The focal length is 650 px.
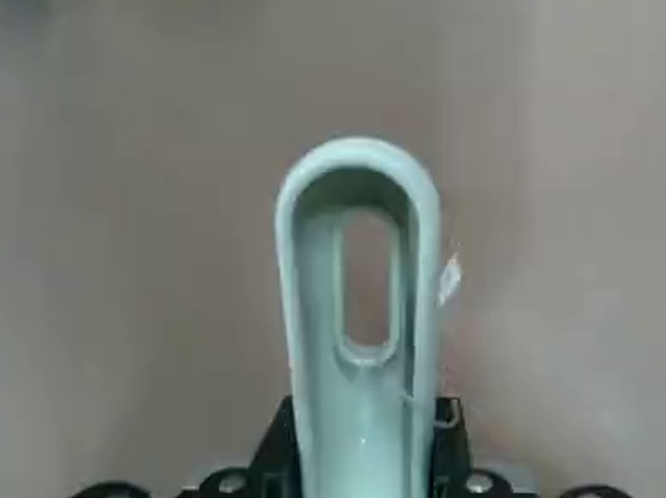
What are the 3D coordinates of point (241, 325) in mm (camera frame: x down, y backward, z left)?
(28, -246, 33)

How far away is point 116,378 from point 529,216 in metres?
0.166

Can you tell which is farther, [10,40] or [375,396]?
[10,40]

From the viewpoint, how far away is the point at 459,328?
0.753ft

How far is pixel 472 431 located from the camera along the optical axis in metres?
0.233

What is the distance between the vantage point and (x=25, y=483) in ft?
0.892

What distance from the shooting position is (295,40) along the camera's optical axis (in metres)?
0.228

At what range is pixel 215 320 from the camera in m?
0.248

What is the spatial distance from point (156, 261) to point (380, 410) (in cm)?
12.6

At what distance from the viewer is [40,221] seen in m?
0.256

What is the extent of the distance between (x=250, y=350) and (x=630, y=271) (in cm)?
13.9

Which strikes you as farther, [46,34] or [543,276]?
[46,34]

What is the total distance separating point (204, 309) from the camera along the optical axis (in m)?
0.248

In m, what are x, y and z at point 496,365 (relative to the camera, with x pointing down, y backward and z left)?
(0.041, -0.228, -0.058)

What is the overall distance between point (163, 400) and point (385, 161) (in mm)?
178

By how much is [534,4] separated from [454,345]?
122 mm

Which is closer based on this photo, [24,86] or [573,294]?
[573,294]

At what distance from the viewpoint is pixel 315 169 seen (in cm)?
11.3

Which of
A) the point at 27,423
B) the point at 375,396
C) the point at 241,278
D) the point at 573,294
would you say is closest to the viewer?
the point at 375,396

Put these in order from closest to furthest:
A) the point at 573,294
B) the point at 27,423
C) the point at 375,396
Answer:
the point at 375,396, the point at 573,294, the point at 27,423

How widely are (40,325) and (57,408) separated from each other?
0.033 metres

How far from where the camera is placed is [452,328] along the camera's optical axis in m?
0.230

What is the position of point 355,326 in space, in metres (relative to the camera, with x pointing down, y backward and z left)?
(0.027, -0.231, -0.008)
